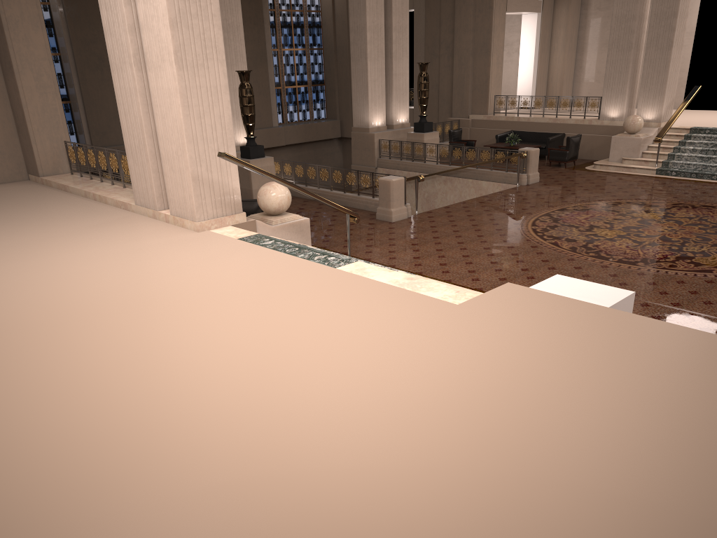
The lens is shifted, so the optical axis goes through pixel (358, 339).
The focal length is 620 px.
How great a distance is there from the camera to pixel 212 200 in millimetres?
7916

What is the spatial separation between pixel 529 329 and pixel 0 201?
370 inches

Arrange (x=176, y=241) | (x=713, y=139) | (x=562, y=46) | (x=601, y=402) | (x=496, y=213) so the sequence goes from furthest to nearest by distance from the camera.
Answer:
(x=562, y=46)
(x=713, y=139)
(x=496, y=213)
(x=176, y=241)
(x=601, y=402)

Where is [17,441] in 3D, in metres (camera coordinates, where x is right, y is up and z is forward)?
(-1.97, -0.59, 3.55)

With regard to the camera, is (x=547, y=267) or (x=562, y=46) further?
(x=562, y=46)

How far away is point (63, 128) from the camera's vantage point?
1172 centimetres

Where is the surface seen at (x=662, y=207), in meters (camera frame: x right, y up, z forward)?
(6.15, 2.69, 12.48)

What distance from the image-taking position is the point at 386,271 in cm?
617

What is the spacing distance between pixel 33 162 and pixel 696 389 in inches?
472

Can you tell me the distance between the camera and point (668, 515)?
2.80 metres

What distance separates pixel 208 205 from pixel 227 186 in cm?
37

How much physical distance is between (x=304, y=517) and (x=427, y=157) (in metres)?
16.2

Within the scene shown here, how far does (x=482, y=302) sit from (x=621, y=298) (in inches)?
56.3

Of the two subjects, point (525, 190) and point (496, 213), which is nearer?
point (496, 213)

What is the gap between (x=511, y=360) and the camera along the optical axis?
14.0ft

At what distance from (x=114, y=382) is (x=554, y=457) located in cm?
287

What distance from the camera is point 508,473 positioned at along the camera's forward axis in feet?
10.3

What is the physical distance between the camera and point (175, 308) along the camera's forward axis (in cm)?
543

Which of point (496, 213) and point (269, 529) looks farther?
point (496, 213)

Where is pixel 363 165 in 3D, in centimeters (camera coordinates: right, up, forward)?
(14, 525, 1860)

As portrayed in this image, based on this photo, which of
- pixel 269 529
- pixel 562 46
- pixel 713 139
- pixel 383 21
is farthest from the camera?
pixel 562 46

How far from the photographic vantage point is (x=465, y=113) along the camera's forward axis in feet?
69.1

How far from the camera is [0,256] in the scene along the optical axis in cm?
719
